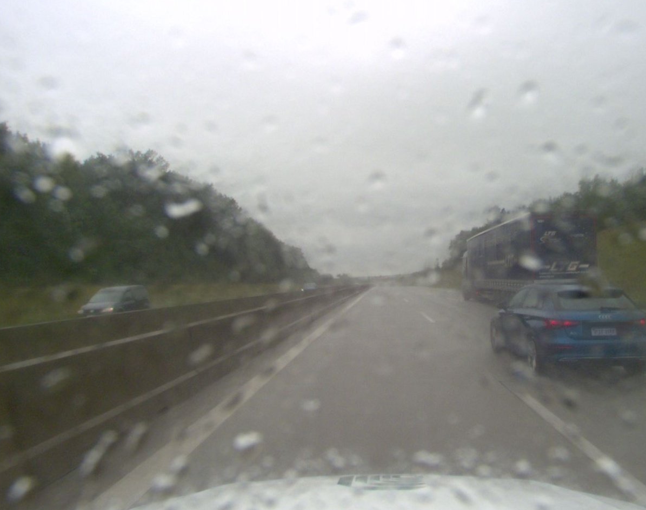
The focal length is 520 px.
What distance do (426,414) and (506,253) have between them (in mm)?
14574

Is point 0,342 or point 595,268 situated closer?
point 0,342

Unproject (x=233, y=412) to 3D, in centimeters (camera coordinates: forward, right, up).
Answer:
(612, -98, -180)

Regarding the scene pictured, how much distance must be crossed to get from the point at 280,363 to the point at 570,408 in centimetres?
540

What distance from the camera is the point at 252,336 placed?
1094 centimetres

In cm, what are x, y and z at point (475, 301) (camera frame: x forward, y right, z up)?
(3060, 935, -277)

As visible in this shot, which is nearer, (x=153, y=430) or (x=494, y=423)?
(x=494, y=423)

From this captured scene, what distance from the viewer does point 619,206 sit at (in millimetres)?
18086

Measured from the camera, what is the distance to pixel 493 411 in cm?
571

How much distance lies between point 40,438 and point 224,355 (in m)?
4.73

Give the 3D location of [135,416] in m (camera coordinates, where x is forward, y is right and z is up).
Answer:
(5.74, -1.94, -1.70)

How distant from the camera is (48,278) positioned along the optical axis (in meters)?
61.7

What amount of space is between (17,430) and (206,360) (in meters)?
4.29

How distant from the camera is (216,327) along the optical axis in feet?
28.5

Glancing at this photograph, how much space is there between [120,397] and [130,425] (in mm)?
299

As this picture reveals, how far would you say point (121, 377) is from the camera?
5.57 m

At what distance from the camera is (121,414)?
211 inches

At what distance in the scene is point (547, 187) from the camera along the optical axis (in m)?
18.6

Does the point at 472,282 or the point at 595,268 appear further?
the point at 472,282

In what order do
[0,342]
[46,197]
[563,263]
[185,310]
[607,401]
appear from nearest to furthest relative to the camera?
[607,401] < [0,342] < [185,310] < [563,263] < [46,197]

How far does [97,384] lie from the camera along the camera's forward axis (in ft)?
16.8

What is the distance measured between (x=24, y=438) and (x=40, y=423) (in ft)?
0.74

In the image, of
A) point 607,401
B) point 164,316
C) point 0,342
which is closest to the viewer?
point 607,401
